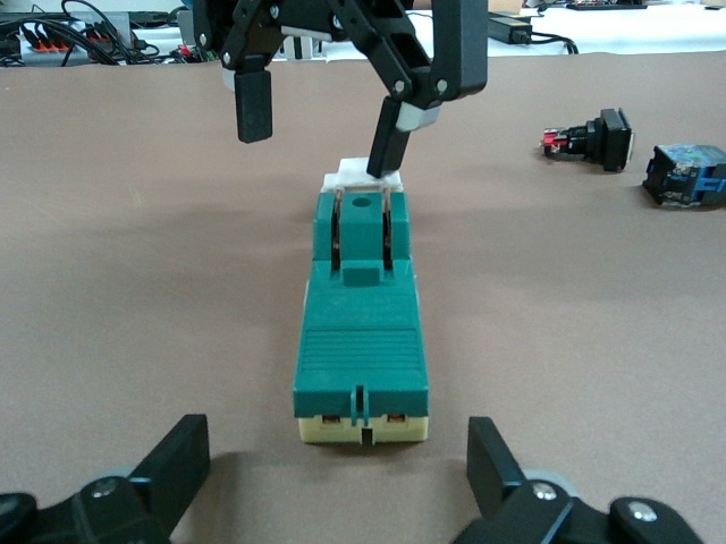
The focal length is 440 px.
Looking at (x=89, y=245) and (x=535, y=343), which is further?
(x=89, y=245)

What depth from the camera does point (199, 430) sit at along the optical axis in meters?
0.14

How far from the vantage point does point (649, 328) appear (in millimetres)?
199

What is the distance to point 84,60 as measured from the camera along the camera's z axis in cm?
67.8

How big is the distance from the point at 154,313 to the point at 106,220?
11.1 centimetres

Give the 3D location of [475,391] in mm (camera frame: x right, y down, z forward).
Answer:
(43, 45, 171)

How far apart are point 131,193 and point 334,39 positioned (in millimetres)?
189

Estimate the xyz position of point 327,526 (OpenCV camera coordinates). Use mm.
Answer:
(-12, 75, 131)

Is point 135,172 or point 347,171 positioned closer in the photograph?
point 347,171

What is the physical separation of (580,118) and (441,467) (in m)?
0.41

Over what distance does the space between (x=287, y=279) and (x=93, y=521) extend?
146mm

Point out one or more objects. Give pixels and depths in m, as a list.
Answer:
- load switch (360, 330): 0.155 m

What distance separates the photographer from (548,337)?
7.68 inches

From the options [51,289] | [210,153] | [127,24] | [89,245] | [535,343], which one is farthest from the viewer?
[127,24]

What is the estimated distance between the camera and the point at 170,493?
0.12 m

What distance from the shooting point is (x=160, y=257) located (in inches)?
9.68

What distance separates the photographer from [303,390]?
0.14 meters

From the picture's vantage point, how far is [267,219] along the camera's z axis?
27.9 centimetres
